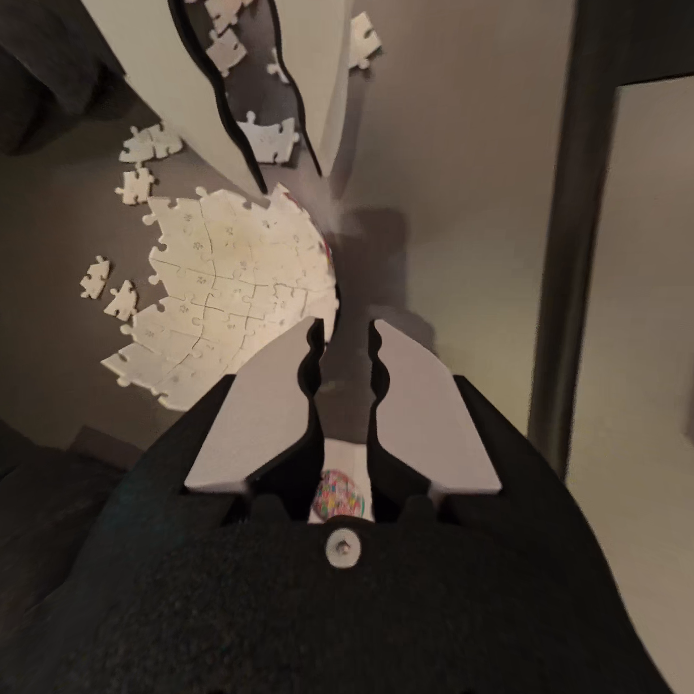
I want to know how far the spot at x=201, y=371 is from the camera.
[A] 37 cm
[B] 19 cm
[B] 19 cm
What's the depth to the spot at x=413, y=441?
[A] 4 cm
[B] 13 cm
[C] 2 cm
[D] 7 cm
[D] 7 cm
Is the spot at x=473, y=160 nearer the camera than the spot at x=497, y=662 is?
[A] No
[B] Yes
[A] No
I want to know how far the spot at x=192, y=70 is from the camera.
[A] 9 cm
[B] 2 cm
[C] 20 cm
[D] 4 cm
[A] 9 cm
Looking at this photo, what's the depth of the spot at x=688, y=545?
[A] 28 cm
[B] 9 cm
[C] 16 cm
[C] 16 cm
How far away does the spot at x=437, y=215 sit from the point where this was shot?
[A] 10 cm
[B] 35 cm
[C] 19 cm
[D] 66 cm
[C] 19 cm
Distance from the spot at x=413, y=441 to the spot at x=688, y=545?
[A] 13 cm
[B] 21 cm
[C] 5 cm
[D] 8 cm
[B] 21 cm
